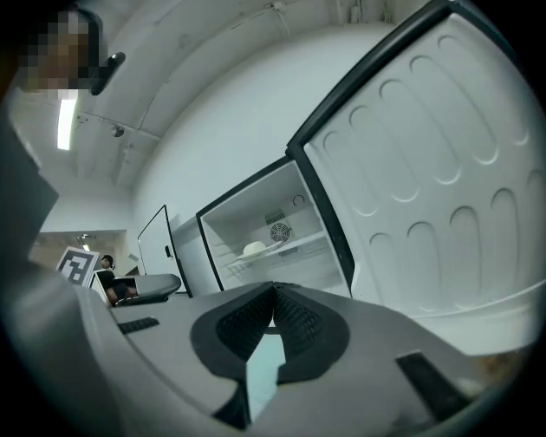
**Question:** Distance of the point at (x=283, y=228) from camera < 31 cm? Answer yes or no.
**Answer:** No

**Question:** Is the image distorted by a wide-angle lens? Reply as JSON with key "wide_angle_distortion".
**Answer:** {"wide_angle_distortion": true}

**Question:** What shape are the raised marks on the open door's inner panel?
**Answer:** They are elongated ovals with rounded ends.

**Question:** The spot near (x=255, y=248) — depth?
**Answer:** 41.2 cm

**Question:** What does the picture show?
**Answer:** A fisheye view past a dark gripper toward an open, mostly empty white fridge in a white room.

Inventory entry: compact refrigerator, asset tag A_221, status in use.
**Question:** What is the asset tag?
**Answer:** A_221

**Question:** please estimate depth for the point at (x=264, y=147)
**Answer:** 85.2 cm

